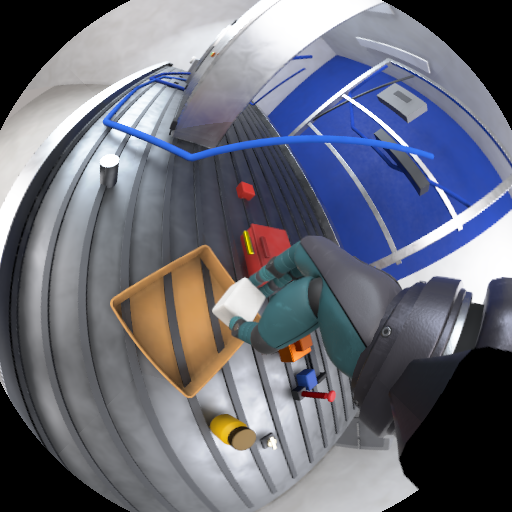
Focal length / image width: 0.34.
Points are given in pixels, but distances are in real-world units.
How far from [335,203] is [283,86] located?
3.072 metres

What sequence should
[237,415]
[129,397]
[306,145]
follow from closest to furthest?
[129,397] → [237,415] → [306,145]

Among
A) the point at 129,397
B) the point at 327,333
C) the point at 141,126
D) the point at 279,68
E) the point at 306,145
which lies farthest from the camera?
the point at 306,145

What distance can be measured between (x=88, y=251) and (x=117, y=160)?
189mm

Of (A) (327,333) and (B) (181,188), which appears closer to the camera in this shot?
(A) (327,333)

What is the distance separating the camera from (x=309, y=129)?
2323 mm

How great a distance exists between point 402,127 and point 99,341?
294.3 centimetres

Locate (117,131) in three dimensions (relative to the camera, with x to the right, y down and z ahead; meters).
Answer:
(-0.424, -0.381, 0.302)

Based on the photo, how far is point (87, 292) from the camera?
0.176 meters

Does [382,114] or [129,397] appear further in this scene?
[382,114]

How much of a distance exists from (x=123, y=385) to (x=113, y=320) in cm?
10.6

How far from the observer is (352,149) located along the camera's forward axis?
1797mm

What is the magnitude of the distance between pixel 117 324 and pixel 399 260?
1267 millimetres

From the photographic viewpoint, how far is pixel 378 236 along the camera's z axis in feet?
5.334

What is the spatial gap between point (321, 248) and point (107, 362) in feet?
1.041

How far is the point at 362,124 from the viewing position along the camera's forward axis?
160.4 cm

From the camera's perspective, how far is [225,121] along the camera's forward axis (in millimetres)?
432

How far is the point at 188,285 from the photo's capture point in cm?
30.0

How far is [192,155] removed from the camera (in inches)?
15.02

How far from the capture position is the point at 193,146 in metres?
0.483

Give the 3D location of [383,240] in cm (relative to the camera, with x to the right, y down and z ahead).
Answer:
(145.2, -17.6, 157.8)

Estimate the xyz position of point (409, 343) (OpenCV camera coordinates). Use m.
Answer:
(0.039, 0.022, 0.027)

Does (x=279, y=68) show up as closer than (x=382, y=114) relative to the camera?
Yes
